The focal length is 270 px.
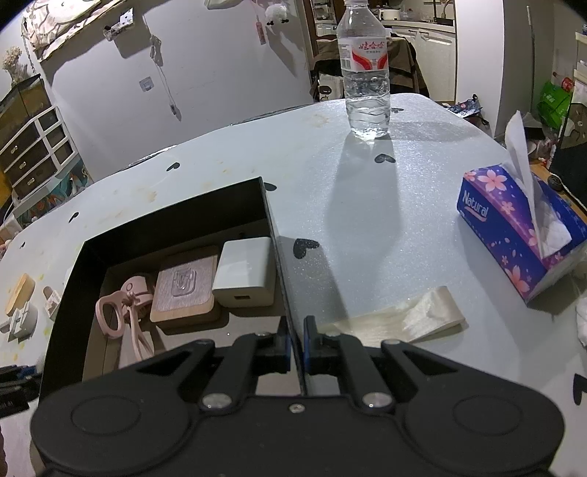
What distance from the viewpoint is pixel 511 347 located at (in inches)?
5.72

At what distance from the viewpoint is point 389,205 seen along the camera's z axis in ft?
0.865

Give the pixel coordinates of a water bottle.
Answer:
(365, 73)

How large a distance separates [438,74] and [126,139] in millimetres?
1960

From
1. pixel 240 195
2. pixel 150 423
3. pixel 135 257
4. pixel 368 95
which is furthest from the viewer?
pixel 368 95

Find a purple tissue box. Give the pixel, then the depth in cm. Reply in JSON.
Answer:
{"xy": [513, 231], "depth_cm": 15.8}

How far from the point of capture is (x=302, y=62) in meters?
0.899

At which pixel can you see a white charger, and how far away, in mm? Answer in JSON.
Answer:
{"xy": [244, 271], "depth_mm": 201}

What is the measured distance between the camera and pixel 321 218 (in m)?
0.268

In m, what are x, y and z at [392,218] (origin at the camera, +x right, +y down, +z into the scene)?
(0.090, -0.034, 0.251)

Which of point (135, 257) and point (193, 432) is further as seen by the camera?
point (135, 257)

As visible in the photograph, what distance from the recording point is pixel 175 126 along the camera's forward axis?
98.2 cm

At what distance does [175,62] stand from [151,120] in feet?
0.894

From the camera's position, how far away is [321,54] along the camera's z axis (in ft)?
2.713

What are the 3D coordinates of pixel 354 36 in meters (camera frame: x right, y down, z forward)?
(0.070, -0.275, 0.259)

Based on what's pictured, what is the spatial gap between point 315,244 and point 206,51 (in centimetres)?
100.9

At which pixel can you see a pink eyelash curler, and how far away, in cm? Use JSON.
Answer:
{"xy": [121, 312], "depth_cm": 16.9}

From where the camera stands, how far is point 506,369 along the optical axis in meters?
0.137

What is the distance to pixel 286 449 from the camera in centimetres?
4.2

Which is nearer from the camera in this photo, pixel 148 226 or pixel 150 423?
pixel 150 423

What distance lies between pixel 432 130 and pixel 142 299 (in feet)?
1.461

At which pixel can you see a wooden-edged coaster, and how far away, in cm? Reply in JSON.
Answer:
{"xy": [183, 286], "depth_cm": 21.7}
